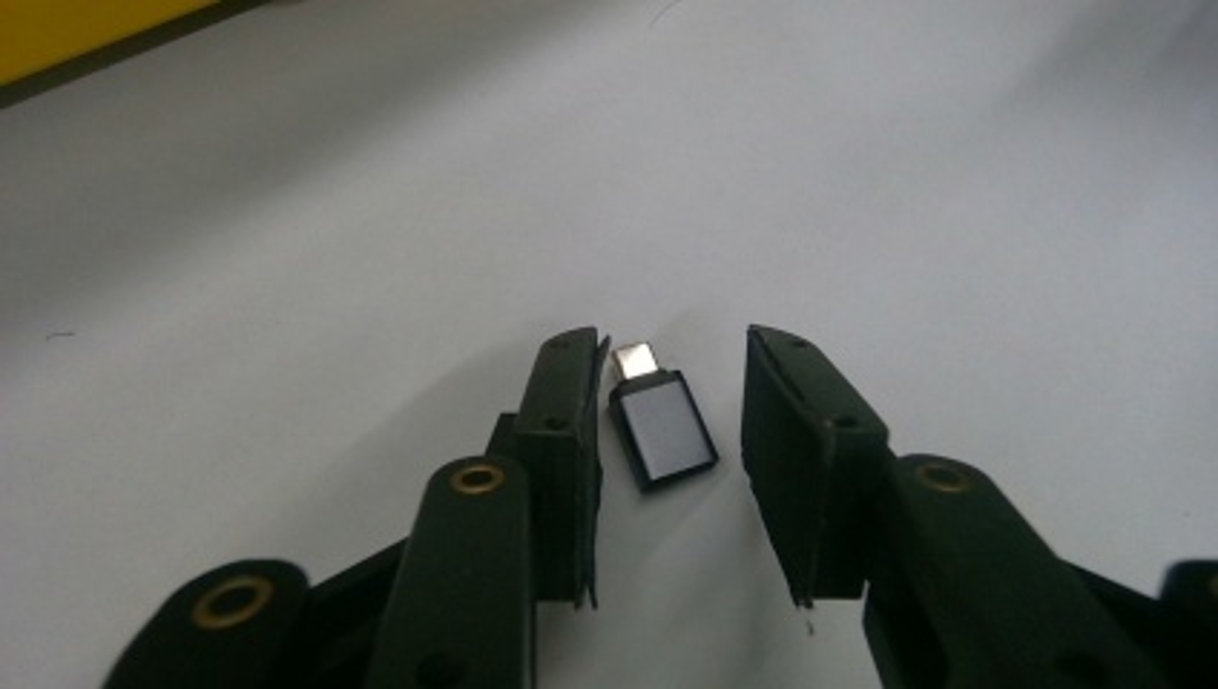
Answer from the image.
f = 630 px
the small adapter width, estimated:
1.4cm.
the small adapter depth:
11.2cm.
